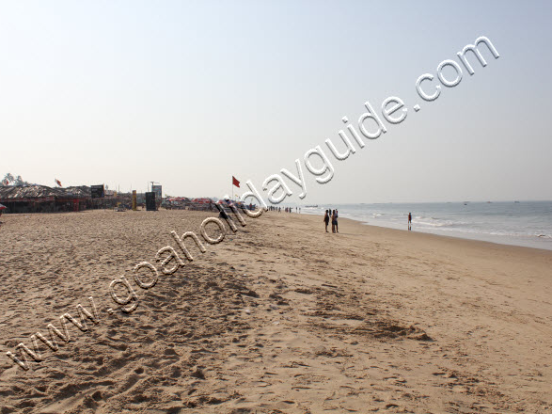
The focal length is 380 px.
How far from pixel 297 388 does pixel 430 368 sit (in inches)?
70.5

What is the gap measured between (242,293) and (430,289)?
503 cm

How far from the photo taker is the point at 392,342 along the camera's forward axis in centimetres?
545

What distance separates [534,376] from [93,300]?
639cm

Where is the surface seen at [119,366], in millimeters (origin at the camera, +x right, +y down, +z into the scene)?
(-1745, 1782, 4236)

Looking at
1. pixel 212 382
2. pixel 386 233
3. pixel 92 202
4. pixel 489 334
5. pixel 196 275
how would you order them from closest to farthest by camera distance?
1. pixel 212 382
2. pixel 489 334
3. pixel 196 275
4. pixel 386 233
5. pixel 92 202

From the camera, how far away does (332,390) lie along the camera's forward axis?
3896 mm

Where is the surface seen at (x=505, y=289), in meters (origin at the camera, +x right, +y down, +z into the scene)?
(6.14, 2.21, 10.44)

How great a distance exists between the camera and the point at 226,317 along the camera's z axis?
6000 mm

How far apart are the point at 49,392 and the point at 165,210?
4931cm

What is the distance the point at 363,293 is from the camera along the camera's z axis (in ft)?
27.5

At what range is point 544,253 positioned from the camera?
1889cm

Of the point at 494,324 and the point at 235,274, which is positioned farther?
the point at 235,274

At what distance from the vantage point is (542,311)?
8282 millimetres

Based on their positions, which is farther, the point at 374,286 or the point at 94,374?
the point at 374,286

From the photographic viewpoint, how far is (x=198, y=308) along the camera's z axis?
20.9 ft

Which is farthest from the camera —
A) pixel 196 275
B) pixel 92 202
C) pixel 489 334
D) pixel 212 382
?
pixel 92 202

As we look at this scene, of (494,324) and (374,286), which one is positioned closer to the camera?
(494,324)

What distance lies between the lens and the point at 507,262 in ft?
50.9

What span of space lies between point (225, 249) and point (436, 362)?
7.99 meters

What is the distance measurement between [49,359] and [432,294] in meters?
7.84

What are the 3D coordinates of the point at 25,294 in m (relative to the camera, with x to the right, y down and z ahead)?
(-4.29, 1.51, 6.47)

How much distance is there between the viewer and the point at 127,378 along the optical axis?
394cm
